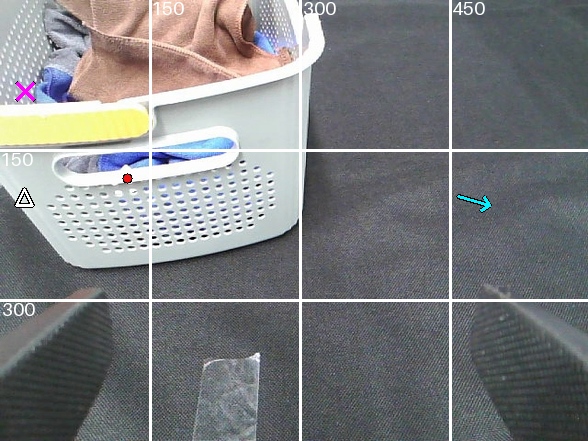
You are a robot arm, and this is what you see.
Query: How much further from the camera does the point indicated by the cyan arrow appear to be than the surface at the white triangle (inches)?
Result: From the camera, the point indicated by the cyan arrow is more distant than the surface at the white triangle by 4 inches.
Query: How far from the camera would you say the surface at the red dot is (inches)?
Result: The picture puts the surface at the red dot at a depth of 12 inches.
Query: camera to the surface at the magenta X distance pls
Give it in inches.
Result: Looking through the camera, the surface at the magenta X is about 16 inches away.
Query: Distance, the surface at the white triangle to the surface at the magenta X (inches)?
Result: The straight-line distance between the surface at the white triangle and the surface at the magenta X is 5 inches.
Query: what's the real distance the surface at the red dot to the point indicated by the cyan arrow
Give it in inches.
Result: The straight-line distance between the surface at the red dot and the point indicated by the cyan arrow is 11 inches.
